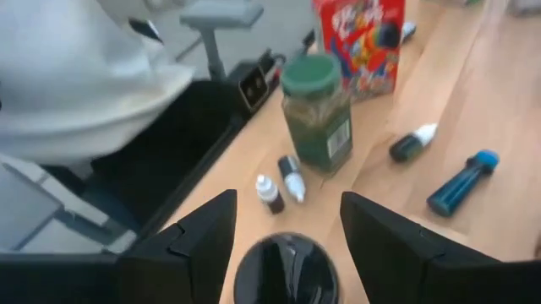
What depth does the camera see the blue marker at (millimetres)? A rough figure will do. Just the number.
209
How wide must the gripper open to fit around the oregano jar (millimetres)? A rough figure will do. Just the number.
52
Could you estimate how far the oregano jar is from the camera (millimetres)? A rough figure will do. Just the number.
202
